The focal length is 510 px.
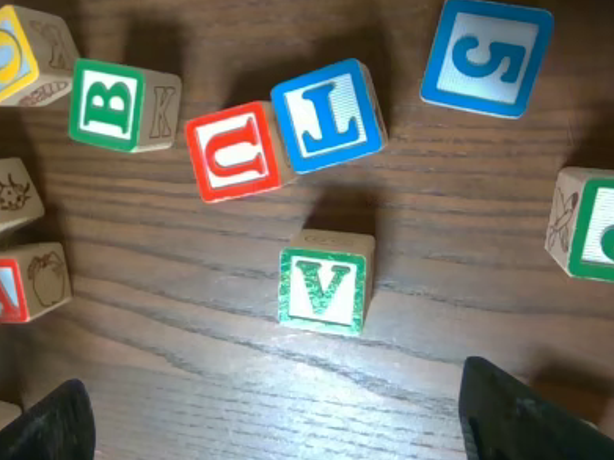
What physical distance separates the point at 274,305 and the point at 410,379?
0.062 m

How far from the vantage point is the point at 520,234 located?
18.8 centimetres

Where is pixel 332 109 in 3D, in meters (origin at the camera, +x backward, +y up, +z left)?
(-0.163, 0.038, -0.008)

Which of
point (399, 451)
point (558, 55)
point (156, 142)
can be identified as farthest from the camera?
point (399, 451)

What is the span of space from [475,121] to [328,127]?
55 millimetres

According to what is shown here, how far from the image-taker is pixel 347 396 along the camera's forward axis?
21.7cm

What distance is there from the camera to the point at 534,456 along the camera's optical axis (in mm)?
75

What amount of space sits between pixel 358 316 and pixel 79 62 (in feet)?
0.446

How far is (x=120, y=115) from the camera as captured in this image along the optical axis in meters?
0.180

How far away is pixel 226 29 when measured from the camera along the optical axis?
0.195 m

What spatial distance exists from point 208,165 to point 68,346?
136mm

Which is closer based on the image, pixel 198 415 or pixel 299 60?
pixel 299 60

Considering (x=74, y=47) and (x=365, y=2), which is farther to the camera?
(x=74, y=47)

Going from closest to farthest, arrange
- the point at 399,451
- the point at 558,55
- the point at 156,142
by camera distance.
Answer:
the point at 558,55 → the point at 156,142 → the point at 399,451

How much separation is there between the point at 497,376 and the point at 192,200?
0.155m

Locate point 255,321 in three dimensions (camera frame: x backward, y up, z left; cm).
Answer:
(-21.9, -3.9, 2.3)

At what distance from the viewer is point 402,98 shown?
0.187 meters

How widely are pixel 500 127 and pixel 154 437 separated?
0.207 meters

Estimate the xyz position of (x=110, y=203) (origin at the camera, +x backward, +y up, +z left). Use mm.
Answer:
(-222, 12, 89)

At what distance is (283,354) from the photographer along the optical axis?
0.219m

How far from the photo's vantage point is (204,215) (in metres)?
0.214

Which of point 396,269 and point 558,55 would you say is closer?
point 558,55

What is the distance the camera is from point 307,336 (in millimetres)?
215
